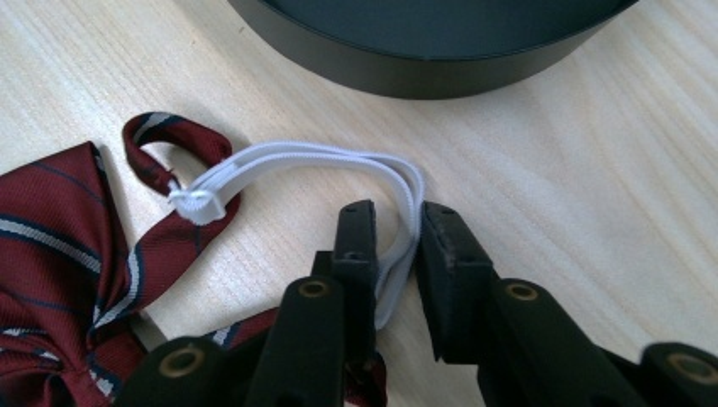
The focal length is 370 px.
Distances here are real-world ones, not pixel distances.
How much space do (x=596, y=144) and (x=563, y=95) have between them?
0.061 feet

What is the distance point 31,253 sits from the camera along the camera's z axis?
0.325 feet

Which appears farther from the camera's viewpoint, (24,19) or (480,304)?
(24,19)

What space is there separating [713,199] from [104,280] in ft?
0.61

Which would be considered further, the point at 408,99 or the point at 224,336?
the point at 408,99

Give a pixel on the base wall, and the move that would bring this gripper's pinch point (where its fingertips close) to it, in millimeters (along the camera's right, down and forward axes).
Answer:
(424, 72), offset (8, -41, -21)

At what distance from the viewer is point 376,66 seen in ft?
0.30

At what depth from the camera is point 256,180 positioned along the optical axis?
0.11 metres

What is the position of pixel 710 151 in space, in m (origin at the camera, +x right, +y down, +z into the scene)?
(0.110, -0.017, 0.114)

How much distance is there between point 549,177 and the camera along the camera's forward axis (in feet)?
0.37

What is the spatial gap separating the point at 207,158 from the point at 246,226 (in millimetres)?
23

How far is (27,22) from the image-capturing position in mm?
115

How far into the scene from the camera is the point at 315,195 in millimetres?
113

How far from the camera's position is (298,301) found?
6.6cm

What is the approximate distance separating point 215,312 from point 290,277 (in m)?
0.03

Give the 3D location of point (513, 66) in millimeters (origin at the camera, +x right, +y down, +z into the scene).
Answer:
(41, -36, 96)

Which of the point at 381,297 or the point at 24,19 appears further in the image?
the point at 24,19

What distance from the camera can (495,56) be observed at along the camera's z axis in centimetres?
8.5
